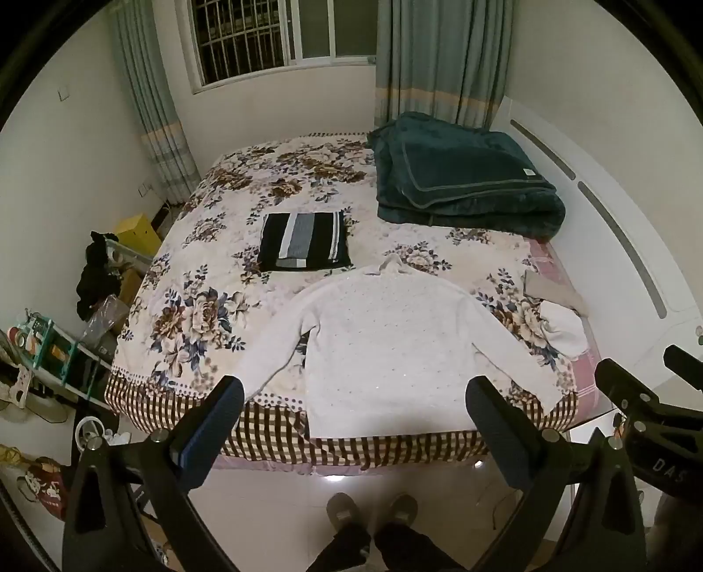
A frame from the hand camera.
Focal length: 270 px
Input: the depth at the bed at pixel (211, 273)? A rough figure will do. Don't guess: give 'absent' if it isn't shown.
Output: About 90 centimetres from the camera.
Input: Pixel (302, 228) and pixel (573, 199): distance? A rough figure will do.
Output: 117 centimetres or so.
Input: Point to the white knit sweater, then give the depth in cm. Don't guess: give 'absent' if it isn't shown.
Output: (395, 348), 73 centimetres
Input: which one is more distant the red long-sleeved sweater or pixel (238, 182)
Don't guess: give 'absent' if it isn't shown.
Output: absent
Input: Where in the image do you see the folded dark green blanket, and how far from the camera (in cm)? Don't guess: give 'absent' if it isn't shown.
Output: (461, 176), 87 centimetres
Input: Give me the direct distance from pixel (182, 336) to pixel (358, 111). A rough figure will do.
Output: Roughly 170 centimetres in a straight line.
